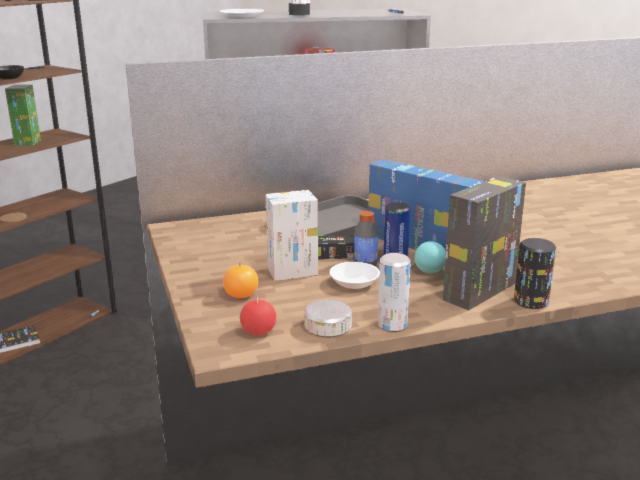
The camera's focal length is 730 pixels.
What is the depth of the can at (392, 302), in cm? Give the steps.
Physical size ≈ 14.0 cm
Edges: (391, 331), (395, 253)
Size in pixels = √((395 − 391)² + (331 − 253)²) = 78 px
Distance from the camera = focal length × physical size / size in pixels = 730 × 14.0 / 78 = 131.0 cm
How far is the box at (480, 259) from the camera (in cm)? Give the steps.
Physical size ≈ 23.9 cm
Edges: (476, 305), (488, 180)
Size in pixels = √((488 − 476)² + (305 − 180)²) = 126 px
Distance from the camera = focal length × physical size / size in pixels = 730 × 23.9 / 126 = 138.5 cm
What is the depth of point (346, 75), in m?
1.856
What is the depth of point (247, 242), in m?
1.692
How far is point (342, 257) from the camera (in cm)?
160.2
